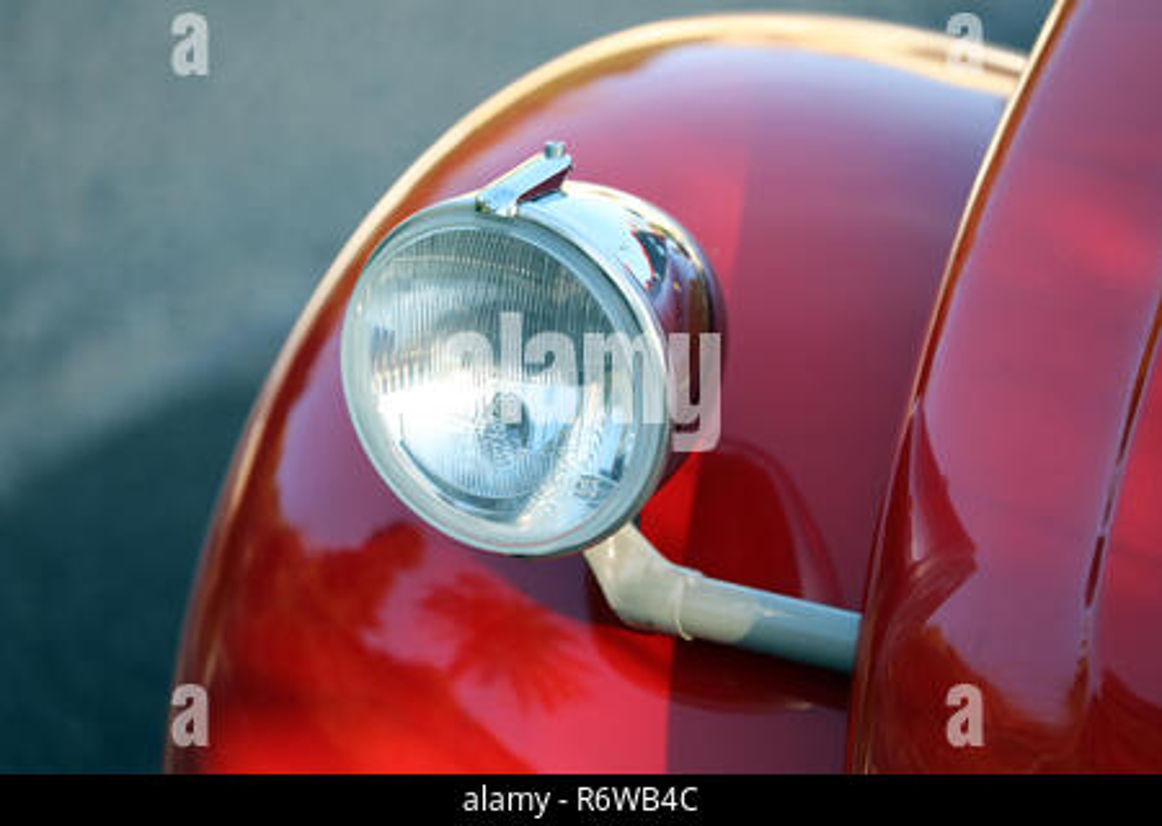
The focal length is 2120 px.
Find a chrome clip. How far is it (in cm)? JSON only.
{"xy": [525, 181], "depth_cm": 100.4}
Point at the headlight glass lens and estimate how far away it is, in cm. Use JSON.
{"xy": [504, 385], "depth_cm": 103.8}
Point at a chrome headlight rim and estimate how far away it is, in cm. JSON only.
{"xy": [600, 287], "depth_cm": 99.2}
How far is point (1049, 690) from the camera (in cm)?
93.9
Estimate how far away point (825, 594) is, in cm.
110.3
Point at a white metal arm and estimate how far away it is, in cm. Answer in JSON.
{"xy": [716, 607], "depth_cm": 108.0}
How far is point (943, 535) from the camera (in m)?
0.976
